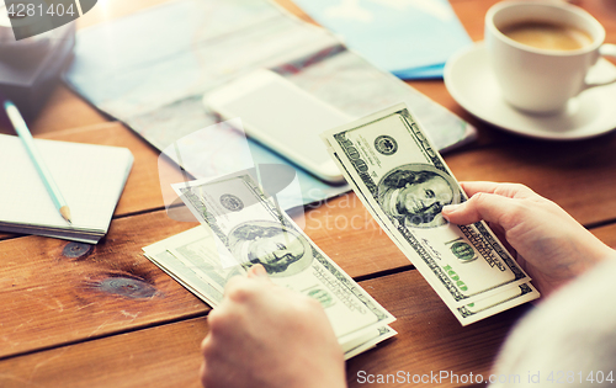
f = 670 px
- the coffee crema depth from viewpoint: 49.6 cm.
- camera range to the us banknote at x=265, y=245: 37.3 cm.
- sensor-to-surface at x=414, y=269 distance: 38.3 cm.
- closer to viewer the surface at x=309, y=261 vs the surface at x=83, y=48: The surface at x=309, y=261.
